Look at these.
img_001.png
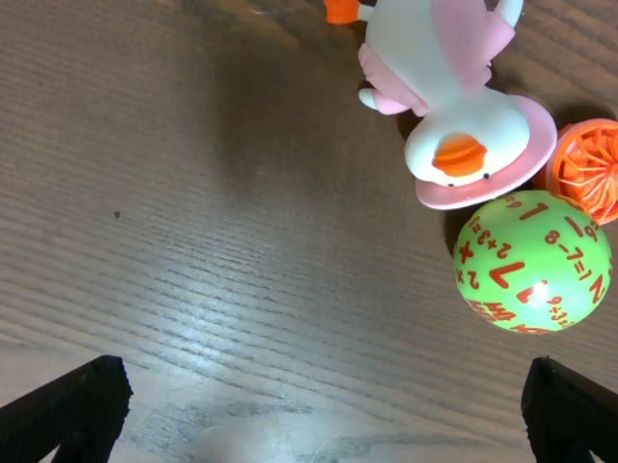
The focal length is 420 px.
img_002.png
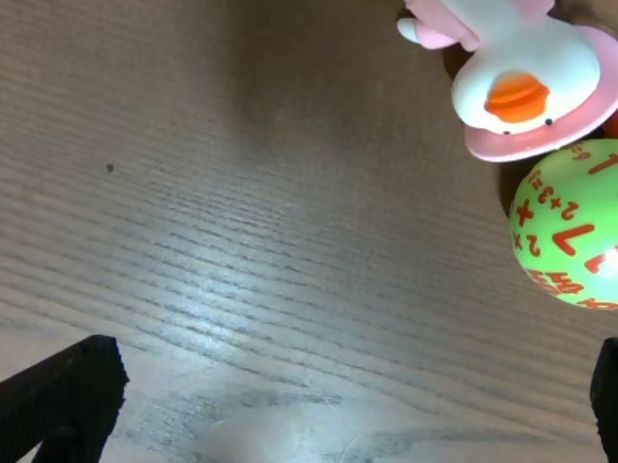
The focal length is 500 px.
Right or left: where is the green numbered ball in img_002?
Right
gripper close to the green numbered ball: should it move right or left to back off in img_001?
Left
